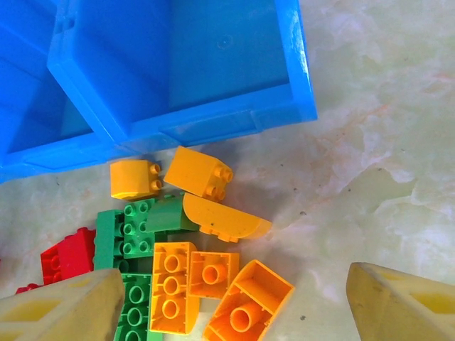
**Need to know: does aligning with the orange lego at (253, 301) require a leftward move of the jaws?**
no

**Determine if the end effector, advanced 10 cm along its pointing direction, would still be short of the orange lego at (253, 301).**
no

